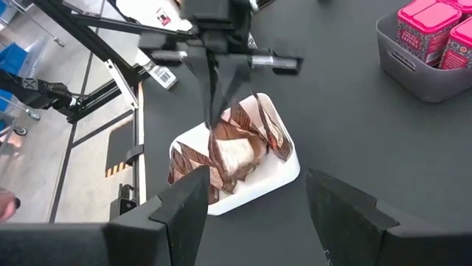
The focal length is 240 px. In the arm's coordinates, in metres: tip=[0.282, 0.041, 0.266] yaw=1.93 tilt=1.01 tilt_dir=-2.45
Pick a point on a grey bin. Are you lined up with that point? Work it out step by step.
Grey bin: pixel (433, 84)
Spot straight below the gripper: (342, 247)
Offset right in the picture: about 0.161 m
Offset up in the picture: about 0.182 m
Picture right, in the arm's axes = (cos(yaw), sin(yaw)) = (cos(1.93), sin(1.93)) = (-0.352, 0.936)
Picture up, in the arm's axes = (-sin(yaw), cos(yaw)) = (-0.936, -0.352)
Move = offset right * picture right + offset up * picture up = 0.161 * (-0.352, 0.936) + 0.182 * (-0.936, -0.352) = (-0.227, 0.087) m
New position = tip + move = (0.282, 0.041) + (-0.227, 0.087) = (0.055, 0.128) m
Length of the move = sqrt((-0.227)^2 + 0.087^2) = 0.243 m
Lined up (within 0.02 m)? 0.243 >= 0.02, so no
